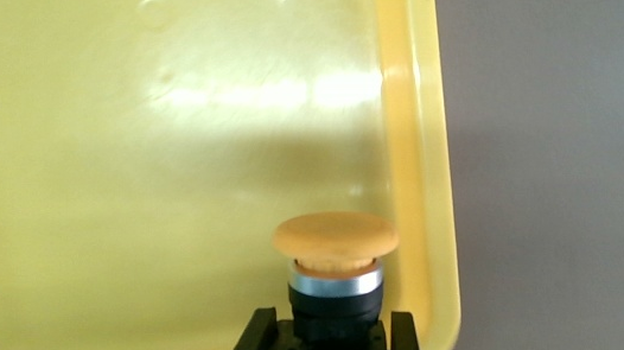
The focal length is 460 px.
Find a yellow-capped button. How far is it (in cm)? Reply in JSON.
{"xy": [335, 241], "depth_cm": 14.0}
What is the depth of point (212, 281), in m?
0.241
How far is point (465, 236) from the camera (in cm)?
25.9
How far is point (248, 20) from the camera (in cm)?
23.0
